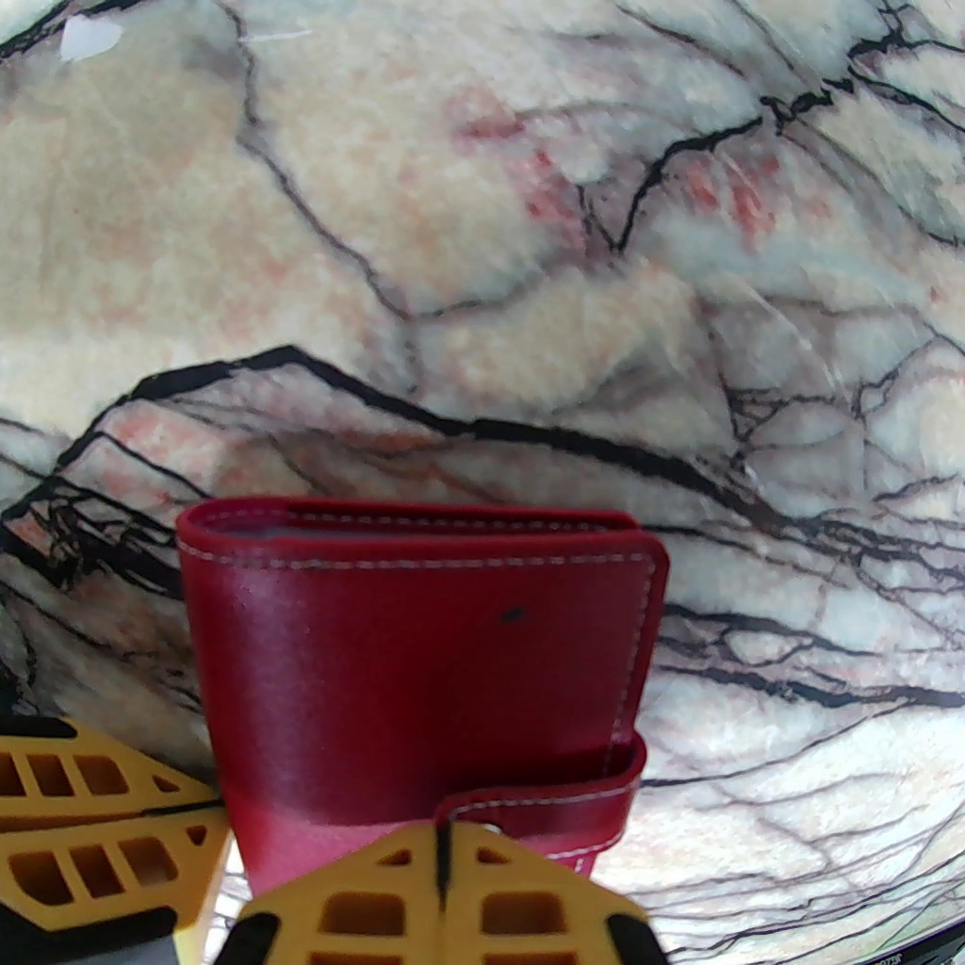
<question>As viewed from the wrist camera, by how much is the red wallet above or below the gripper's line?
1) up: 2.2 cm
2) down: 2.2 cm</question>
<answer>1) up: 2.2 cm</answer>
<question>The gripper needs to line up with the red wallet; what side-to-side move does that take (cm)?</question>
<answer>Left: 1.0 cm.</answer>
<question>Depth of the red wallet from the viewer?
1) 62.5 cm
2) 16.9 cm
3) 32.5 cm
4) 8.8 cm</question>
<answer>4) 8.8 cm</answer>
